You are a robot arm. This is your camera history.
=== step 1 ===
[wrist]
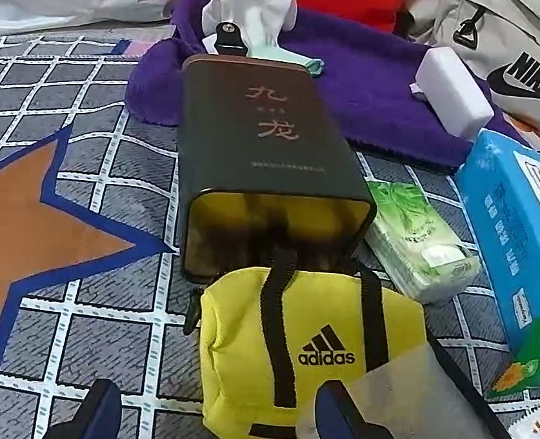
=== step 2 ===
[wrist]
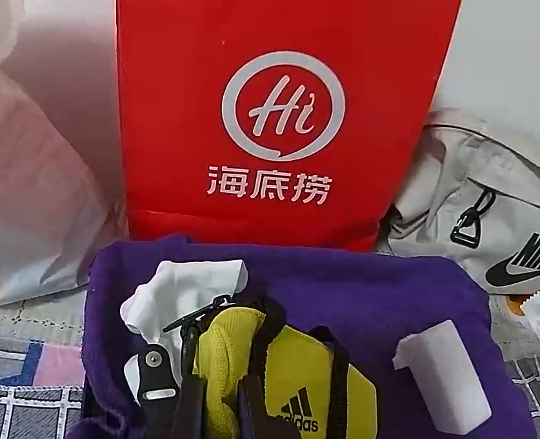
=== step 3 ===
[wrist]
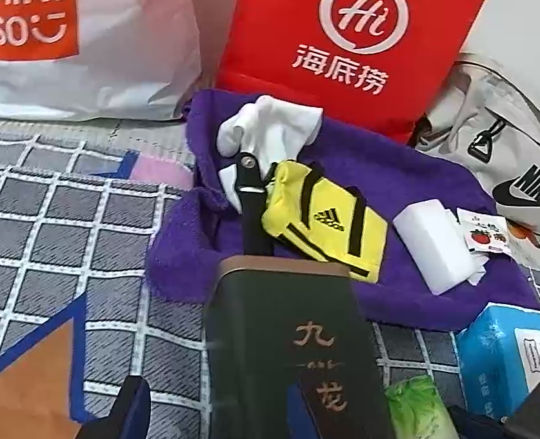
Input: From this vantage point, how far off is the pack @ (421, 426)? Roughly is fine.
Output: In this image, the depth of the pack @ (421, 426) is roughly 216 mm.
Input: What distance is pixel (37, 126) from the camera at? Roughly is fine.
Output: The depth of pixel (37, 126) is 311 mm.
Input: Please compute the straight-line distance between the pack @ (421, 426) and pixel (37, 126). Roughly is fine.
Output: The direct distance between the pack @ (421, 426) and pixel (37, 126) works out to 389 mm.
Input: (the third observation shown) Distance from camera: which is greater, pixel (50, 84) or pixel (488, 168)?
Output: When pixel (50, 84) and pixel (488, 168) are compared by camera distance, the farther is pixel (488, 168).
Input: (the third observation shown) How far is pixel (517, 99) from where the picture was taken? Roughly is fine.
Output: The camera sees pixel (517, 99) at a depth of 408 mm.
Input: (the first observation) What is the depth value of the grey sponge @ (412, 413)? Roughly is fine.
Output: The scene depth at the grey sponge @ (412, 413) is 146 mm.
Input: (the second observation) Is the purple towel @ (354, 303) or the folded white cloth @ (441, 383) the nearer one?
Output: Of the two, the purple towel @ (354, 303) and the folded white cloth @ (441, 383), the one nearest the camera is the folded white cloth.
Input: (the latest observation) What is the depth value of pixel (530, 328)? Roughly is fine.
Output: Seen from the camera, pixel (530, 328) lies at a depth of 262 mm.
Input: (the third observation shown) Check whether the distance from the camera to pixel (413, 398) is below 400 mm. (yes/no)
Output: Yes.
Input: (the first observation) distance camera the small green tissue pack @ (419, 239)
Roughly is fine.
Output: The picture puts the small green tissue pack @ (419, 239) at a depth of 214 mm.
